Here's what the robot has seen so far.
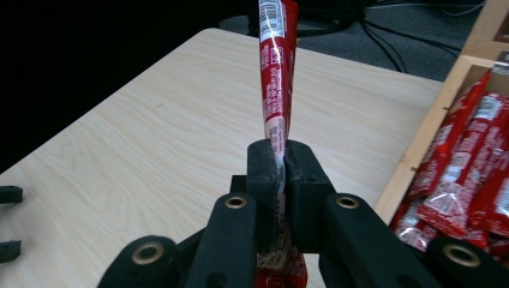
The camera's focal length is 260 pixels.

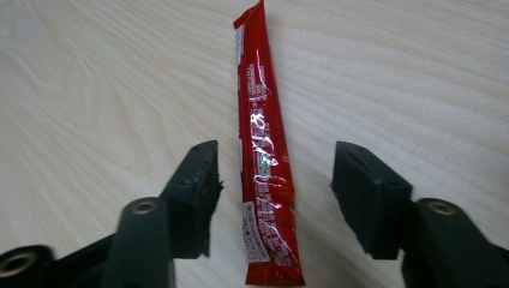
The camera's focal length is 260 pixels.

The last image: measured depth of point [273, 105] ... 12.3 centimeters
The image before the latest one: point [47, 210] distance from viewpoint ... 32.0 centimeters
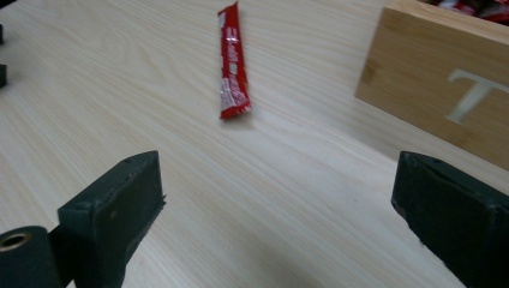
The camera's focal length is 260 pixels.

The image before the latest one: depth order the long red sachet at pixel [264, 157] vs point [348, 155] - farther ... The long red sachet at pixel [264, 157]
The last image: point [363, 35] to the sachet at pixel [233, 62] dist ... 12.4 centimeters
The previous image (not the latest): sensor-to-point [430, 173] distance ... 11.1 centimeters
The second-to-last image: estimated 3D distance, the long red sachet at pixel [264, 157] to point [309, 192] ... 2.7 centimeters
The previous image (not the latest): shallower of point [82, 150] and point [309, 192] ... Point [309, 192]
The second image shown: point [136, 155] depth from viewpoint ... 14.7 centimeters
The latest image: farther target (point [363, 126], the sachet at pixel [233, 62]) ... The sachet at pixel [233, 62]
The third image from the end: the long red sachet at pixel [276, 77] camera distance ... 10.9 centimeters
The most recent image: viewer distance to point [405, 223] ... 15.2 centimeters
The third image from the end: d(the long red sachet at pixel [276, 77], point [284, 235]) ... 6.3 centimeters
